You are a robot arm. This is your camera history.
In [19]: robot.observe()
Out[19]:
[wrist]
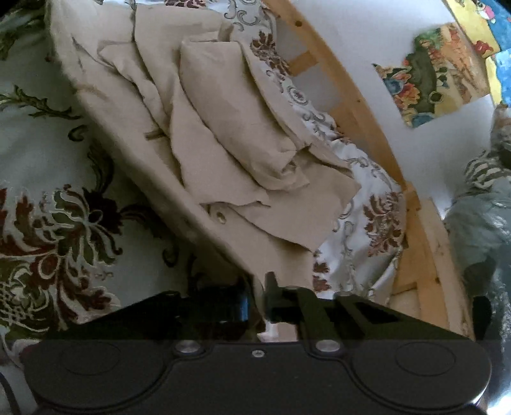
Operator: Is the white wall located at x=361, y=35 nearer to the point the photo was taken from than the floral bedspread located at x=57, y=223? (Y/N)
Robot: N
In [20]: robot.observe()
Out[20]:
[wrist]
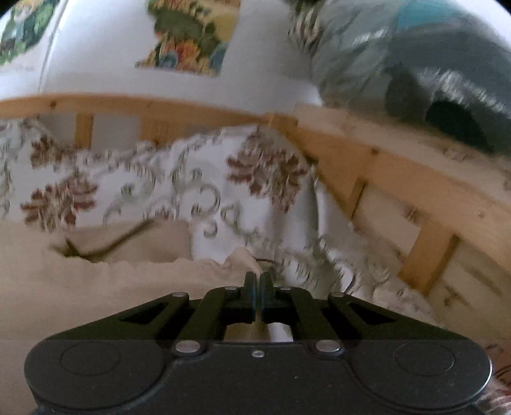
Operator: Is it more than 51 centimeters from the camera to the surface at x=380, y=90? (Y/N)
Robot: N
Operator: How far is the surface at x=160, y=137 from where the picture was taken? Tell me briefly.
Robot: About 53.5 centimeters.
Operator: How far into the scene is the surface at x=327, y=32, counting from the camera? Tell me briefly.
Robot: Roughly 30.9 centimeters from the viewpoint.
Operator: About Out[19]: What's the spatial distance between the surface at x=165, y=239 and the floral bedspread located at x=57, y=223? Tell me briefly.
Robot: Best guess: 9.9 centimeters.
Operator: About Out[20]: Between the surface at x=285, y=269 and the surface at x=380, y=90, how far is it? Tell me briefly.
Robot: Approximately 28.1 centimeters.
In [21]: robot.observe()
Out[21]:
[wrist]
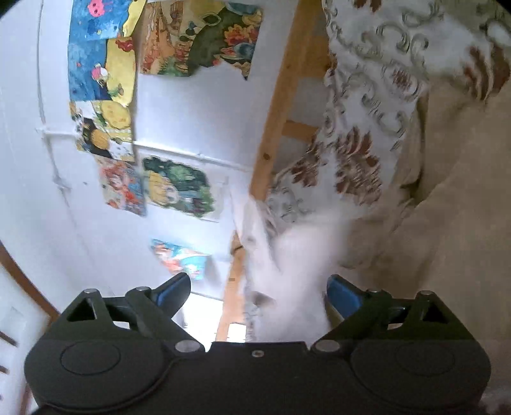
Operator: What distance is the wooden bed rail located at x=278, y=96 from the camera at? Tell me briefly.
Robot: Roughly 58.8 centimeters.
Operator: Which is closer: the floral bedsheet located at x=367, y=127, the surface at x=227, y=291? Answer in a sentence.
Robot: The floral bedsheet located at x=367, y=127 is closest.
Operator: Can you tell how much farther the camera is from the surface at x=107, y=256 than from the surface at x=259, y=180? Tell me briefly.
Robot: by 62.1 centimeters
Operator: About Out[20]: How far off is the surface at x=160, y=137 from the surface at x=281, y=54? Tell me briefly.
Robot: 42.2 centimeters or so.
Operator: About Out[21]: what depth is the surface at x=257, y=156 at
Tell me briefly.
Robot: Roughly 73.1 centimeters.
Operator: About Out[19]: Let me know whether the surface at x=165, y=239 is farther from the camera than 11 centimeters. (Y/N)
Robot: Y
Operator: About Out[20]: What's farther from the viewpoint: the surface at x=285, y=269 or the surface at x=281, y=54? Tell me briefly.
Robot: Farther: the surface at x=281, y=54
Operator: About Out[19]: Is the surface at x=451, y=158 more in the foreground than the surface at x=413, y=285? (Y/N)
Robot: N
